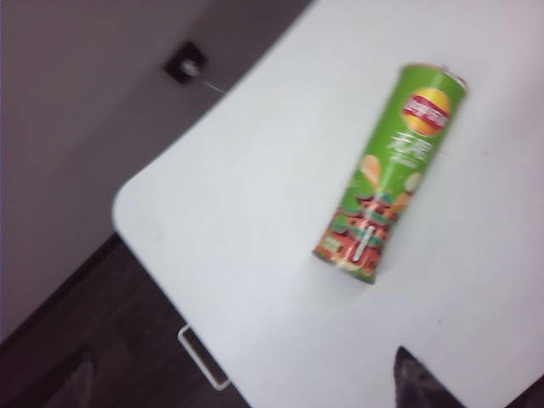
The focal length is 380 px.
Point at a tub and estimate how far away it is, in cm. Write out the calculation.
Location: (391, 171)
Edge pixels: (341, 268), (440, 68)
Span in pixels = √((440 - 341)² + (268 - 68)²) = 223 px
True span ≈ 20.1 cm
Depth = focal length · true span / span in pixels = 380 · 20.1 / 223 = 34.3 cm
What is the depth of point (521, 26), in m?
0.397
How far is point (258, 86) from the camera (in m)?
0.471
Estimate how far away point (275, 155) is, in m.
0.453
